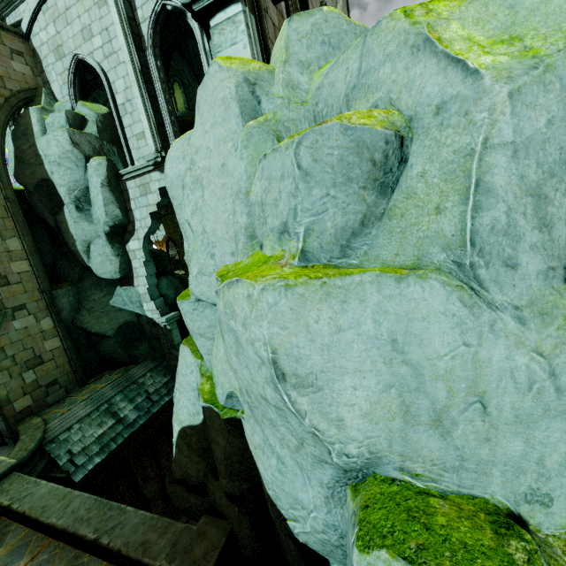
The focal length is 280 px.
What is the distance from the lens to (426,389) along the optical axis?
2053 millimetres

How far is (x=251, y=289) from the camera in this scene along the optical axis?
7.30 ft

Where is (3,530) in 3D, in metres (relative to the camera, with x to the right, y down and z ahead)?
(-6.93, 6.12, 7.00)

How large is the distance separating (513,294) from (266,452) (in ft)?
9.19

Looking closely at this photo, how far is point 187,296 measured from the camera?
5.21 m

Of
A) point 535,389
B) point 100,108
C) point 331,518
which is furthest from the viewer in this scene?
point 100,108

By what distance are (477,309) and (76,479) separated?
1270cm

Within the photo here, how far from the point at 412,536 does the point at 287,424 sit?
42.1 inches

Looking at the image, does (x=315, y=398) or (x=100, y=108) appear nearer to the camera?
(x=315, y=398)

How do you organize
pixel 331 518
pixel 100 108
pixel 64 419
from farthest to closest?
pixel 100 108 → pixel 64 419 → pixel 331 518

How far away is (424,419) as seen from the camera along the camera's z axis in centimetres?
206

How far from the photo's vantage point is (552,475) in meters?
2.03

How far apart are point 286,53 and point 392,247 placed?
3.16 meters

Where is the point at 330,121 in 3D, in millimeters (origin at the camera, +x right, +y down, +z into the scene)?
(366, -1248, 2188)

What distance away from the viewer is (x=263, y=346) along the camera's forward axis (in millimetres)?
2146

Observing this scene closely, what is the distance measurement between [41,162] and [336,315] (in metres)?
14.8

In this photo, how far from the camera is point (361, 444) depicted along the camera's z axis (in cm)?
208

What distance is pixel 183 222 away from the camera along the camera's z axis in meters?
5.51

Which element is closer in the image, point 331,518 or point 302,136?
point 302,136

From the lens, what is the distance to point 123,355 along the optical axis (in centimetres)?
1335

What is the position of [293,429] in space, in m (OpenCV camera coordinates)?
(0.09, 1.23, 2.37)

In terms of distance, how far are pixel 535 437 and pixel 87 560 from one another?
846 centimetres
